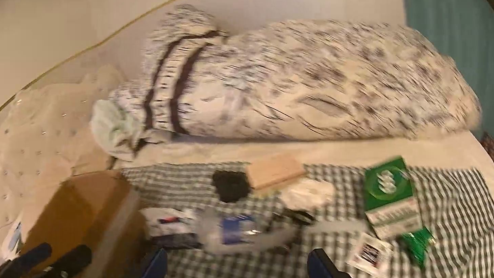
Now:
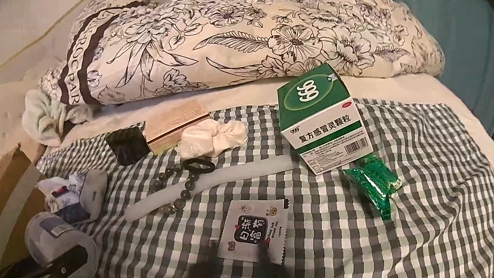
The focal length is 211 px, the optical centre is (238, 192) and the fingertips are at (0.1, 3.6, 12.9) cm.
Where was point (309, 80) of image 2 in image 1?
[386, 169]
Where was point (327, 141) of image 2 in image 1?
[394, 222]
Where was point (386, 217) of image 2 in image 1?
[421, 265]
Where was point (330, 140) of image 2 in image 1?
[396, 222]
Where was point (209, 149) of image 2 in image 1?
[310, 204]
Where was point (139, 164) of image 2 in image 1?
[243, 204]
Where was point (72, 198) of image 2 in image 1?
[183, 228]
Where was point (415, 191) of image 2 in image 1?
[442, 246]
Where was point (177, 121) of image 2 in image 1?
[277, 172]
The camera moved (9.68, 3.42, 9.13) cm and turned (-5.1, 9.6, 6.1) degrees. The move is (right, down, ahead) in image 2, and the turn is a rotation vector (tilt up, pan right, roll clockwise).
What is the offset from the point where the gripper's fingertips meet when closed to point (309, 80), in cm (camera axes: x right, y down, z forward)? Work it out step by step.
Match in image 1: (386, 169)
Lens distortion: too large to triangulate
Depth ≈ 19.7 cm
Right of the camera ≈ 7.8 cm
Down from the camera ≈ -12.3 cm
Offset = (right, down, depth) − fingertips = (7.8, -12.3, 19.7) − (0.1, 3.6, 12.9) = (7.7, -15.9, 6.8) cm
Between the fingers? no
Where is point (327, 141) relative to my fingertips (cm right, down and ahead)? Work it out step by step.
Match in image 1: (394, 222)
Lens distortion: too large to triangulate
Depth ≈ 18.6 cm
Right of the camera ≈ 8.5 cm
Down from the camera ≈ -5.0 cm
Offset = (right, down, depth) − fingertips = (8.5, -5.0, 18.6) − (0.1, 3.6, 12.9) = (8.4, -8.6, 5.7) cm
Between the fingers? no
